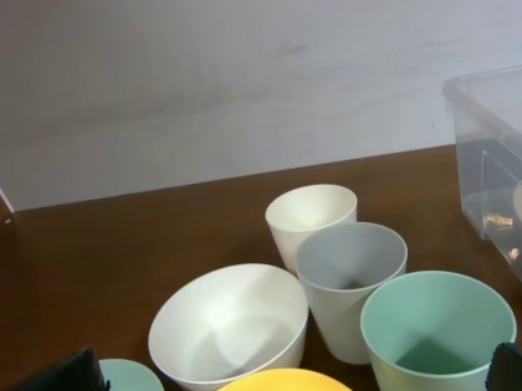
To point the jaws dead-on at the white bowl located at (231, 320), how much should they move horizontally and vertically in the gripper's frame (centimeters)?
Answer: 6.1 cm left and 16.1 cm down.
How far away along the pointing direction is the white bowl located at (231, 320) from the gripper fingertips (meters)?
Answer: 0.212 m.
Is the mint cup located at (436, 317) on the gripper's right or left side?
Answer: Right.
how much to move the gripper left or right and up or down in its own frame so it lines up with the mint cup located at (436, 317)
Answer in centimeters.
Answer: 8.6 cm right and 9.2 cm down.
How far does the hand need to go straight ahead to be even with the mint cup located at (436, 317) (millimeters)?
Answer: 132 mm.
